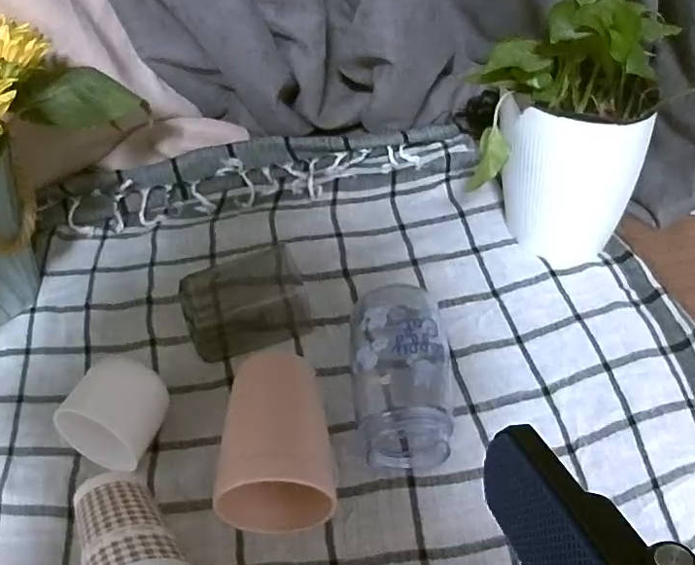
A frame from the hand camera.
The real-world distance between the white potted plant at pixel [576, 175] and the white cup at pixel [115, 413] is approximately 393 millimetres.
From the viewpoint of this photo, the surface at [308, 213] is 606 millimetres away.
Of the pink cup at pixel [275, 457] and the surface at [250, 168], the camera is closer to the pink cup at pixel [275, 457].
